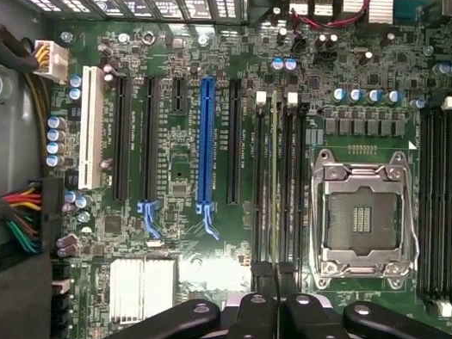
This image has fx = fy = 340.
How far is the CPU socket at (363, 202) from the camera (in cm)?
25.0
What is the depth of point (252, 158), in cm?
25.3
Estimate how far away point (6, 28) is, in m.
0.21
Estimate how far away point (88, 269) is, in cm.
24.7
